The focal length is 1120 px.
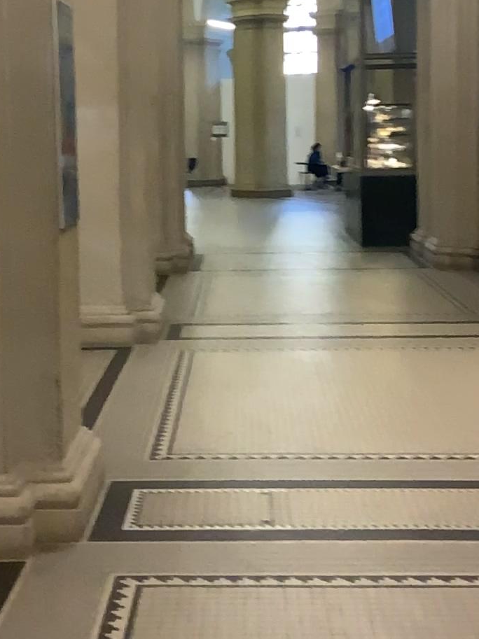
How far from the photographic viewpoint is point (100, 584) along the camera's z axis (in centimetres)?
393

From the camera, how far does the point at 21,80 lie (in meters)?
4.17

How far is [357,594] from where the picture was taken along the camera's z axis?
3.86 m

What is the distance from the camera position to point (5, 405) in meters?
4.26

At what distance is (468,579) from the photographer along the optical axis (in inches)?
157
